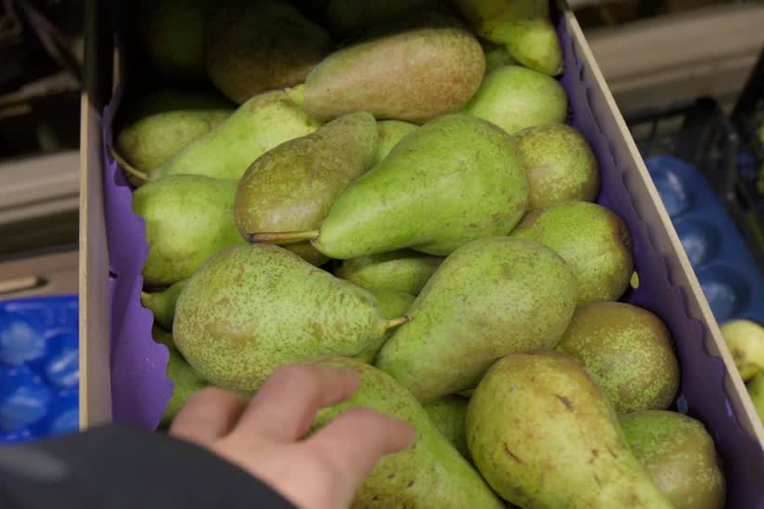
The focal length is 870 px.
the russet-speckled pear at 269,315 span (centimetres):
11.4
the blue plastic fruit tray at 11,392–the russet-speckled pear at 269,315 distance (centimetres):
50.0
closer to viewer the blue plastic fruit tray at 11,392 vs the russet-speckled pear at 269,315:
russet-speckled pear
